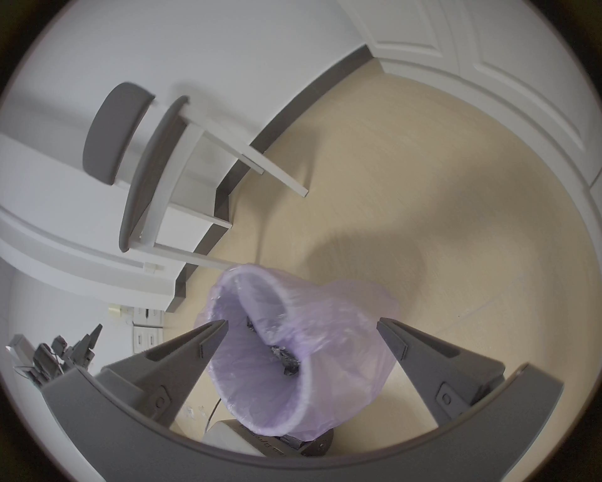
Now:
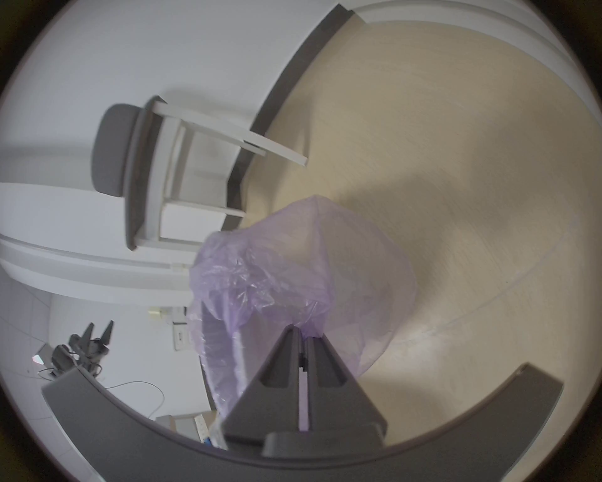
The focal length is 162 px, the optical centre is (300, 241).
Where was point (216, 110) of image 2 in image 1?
[223, 118]
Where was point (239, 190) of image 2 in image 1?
[228, 201]
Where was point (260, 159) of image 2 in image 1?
[255, 175]
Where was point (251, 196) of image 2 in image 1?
[241, 210]
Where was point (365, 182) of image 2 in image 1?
[359, 226]
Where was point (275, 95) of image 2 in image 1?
[282, 118]
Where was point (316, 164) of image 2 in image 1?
[315, 199]
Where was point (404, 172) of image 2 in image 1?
[392, 226]
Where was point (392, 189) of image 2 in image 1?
[380, 238]
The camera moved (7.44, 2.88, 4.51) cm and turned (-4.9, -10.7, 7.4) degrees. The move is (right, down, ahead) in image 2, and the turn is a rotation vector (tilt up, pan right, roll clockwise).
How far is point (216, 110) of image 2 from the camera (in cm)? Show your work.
Same point in image 1: (223, 118)
Lens distortion: too large to triangulate
Depth by eye ≈ 59.2 cm
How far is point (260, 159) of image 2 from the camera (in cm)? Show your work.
Same point in image 1: (255, 175)
Lens distortion: too large to triangulate
Depth by eye ≈ 77.4 cm
